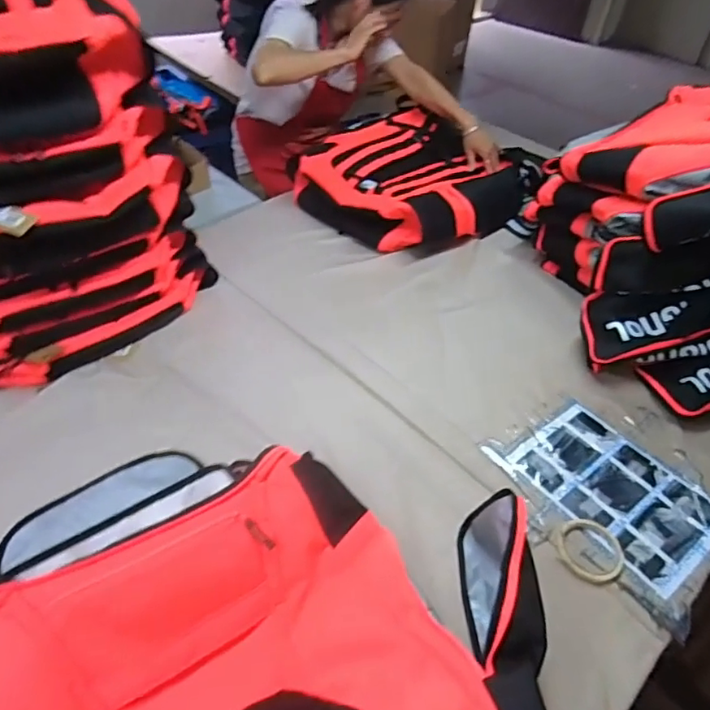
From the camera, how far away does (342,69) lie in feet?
5.143

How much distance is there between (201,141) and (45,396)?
151.8cm

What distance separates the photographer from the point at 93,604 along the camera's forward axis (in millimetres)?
593

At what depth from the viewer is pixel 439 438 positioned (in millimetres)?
958

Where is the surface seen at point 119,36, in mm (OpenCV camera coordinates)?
(-327, -442, 773)

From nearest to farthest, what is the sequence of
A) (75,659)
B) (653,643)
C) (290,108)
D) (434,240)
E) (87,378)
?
(75,659) → (653,643) → (87,378) → (434,240) → (290,108)

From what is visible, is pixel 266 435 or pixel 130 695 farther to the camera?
pixel 266 435

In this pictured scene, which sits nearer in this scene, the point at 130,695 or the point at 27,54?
the point at 130,695

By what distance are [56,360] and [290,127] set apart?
0.944 meters

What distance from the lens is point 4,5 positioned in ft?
2.307

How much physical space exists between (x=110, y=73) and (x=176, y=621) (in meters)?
0.731

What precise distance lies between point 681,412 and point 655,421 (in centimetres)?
4.4

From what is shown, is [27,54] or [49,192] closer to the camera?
[27,54]

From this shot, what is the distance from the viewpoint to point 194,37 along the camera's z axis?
2.346 meters

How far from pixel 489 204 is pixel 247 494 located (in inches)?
38.76

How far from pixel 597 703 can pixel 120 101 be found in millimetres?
1032

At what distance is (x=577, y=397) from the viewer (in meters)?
1.013

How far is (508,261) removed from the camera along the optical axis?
51.58 inches

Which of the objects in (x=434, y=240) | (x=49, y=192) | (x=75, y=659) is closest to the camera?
(x=75, y=659)

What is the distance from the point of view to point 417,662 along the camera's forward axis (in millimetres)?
604

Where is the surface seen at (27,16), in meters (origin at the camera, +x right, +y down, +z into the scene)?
(-0.418, -0.432, 0.712)

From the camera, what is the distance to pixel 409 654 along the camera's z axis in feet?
2.009

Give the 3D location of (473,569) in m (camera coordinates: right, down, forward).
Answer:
(0.162, 0.294, 0.766)
